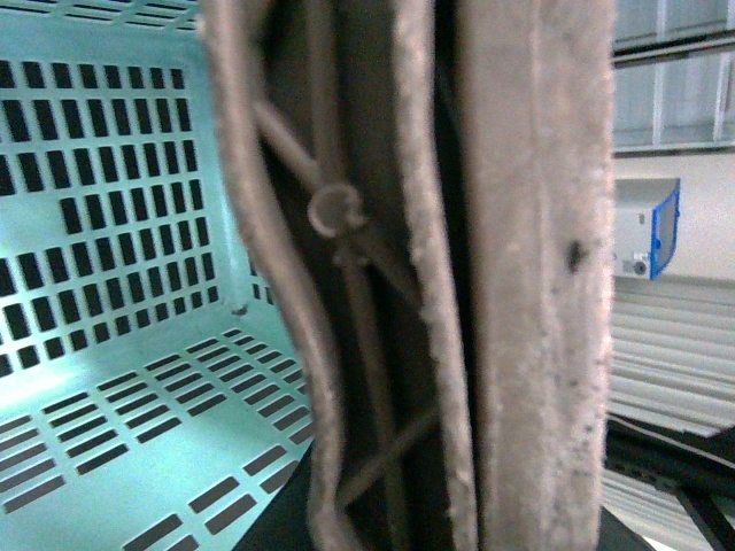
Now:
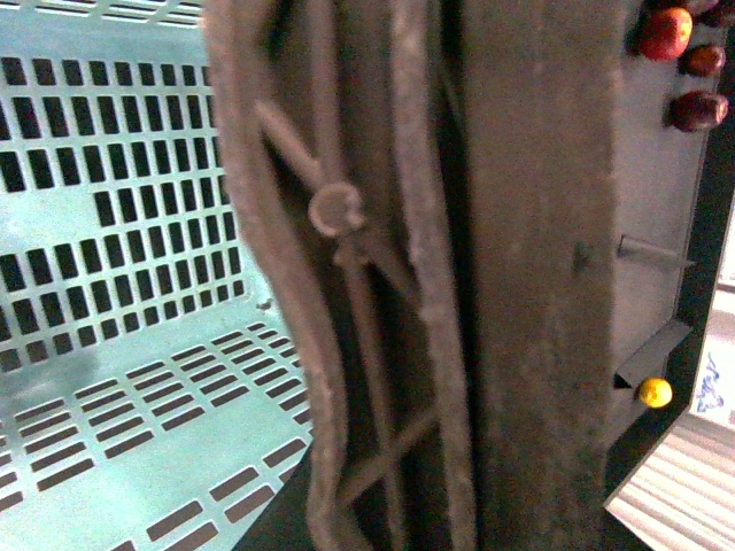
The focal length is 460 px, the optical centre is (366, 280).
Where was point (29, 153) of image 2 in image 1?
out of view
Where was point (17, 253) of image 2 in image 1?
out of view
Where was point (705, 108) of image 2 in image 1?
out of view
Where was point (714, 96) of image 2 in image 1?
out of view
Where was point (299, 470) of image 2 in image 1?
on the gripper
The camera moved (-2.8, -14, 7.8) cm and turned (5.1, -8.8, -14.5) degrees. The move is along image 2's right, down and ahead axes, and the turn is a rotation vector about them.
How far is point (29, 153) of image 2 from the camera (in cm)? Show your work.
Same point in image 1: out of view, so can't triangulate
Depth ≈ 24.1 cm
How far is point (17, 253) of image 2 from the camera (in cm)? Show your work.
Same point in image 1: out of view, so can't triangulate
Depth ≈ 25.0 cm
